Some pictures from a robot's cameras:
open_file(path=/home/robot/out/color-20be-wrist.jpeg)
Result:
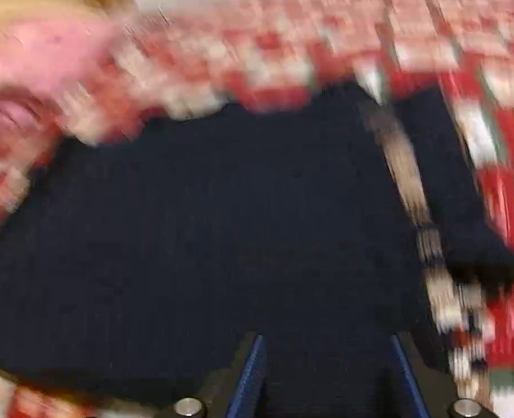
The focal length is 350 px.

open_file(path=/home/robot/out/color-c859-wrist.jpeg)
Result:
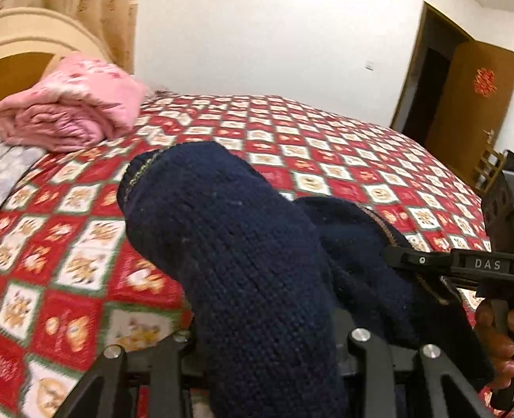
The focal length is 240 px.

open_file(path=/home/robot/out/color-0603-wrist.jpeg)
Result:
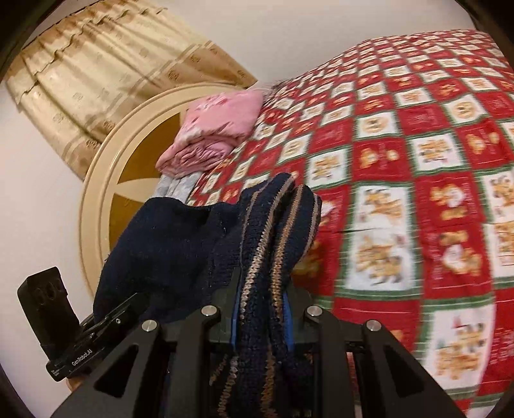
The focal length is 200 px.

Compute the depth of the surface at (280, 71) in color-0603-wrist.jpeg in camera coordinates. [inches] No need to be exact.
55 inches.
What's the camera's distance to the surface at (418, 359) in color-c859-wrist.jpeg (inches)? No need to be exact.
2 inches.
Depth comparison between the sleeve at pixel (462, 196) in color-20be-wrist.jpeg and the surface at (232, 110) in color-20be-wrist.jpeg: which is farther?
The surface at (232, 110) in color-20be-wrist.jpeg.
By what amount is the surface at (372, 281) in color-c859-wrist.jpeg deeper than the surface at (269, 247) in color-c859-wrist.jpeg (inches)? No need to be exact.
3 inches.
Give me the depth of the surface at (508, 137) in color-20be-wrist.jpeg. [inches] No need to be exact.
9 inches.
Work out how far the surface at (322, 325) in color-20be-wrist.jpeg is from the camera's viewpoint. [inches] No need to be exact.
6 inches.
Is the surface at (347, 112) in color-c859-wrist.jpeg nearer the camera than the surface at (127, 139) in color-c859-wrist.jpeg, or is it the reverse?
The surface at (127, 139) in color-c859-wrist.jpeg.
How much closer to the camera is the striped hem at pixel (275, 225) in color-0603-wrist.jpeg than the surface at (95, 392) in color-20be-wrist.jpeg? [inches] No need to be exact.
2 inches.
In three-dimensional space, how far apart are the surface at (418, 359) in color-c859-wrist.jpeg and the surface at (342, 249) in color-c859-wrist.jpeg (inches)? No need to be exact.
5 inches.
